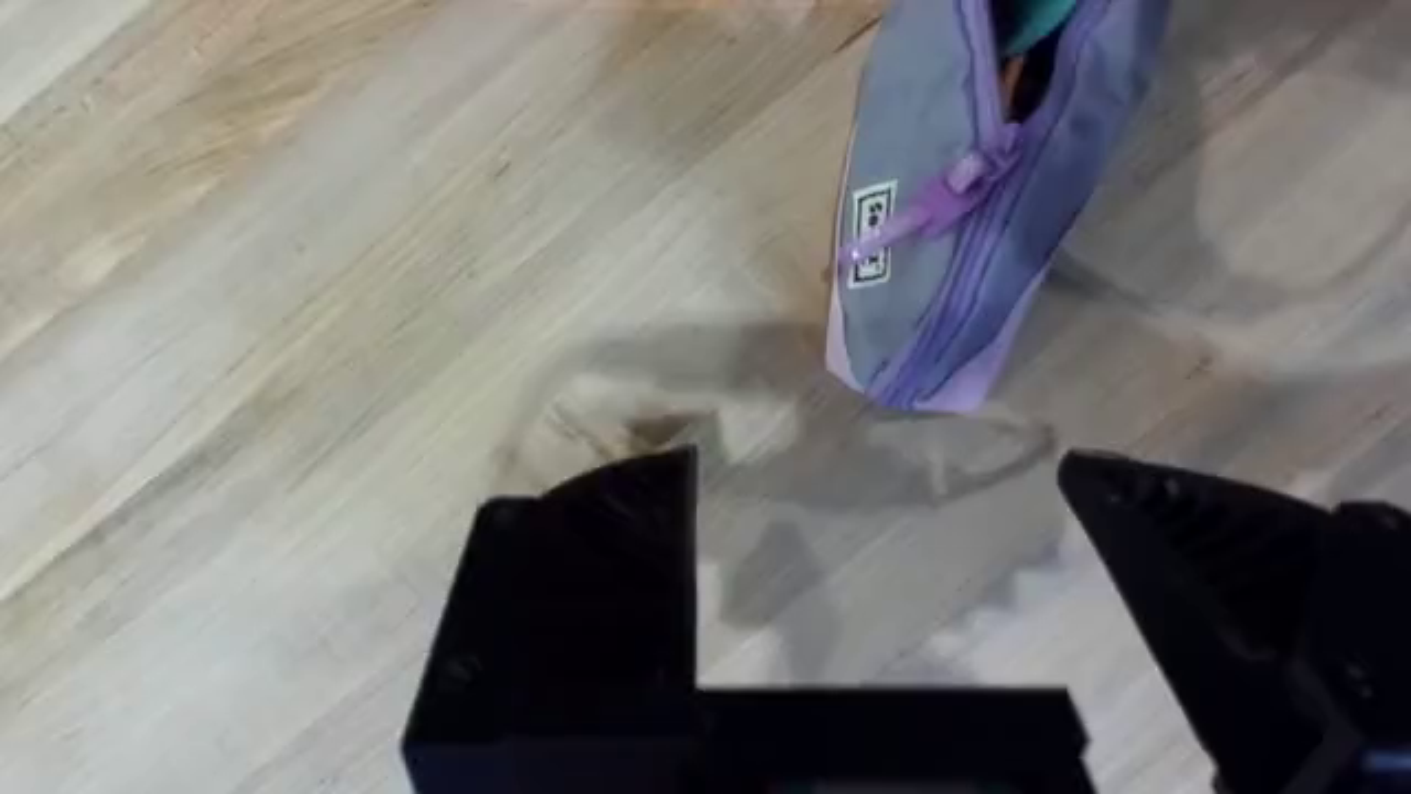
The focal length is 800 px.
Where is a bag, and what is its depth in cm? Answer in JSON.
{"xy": [986, 131], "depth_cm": 27.0}
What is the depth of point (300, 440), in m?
0.375
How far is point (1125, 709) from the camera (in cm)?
35.1
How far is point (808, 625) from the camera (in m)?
0.359
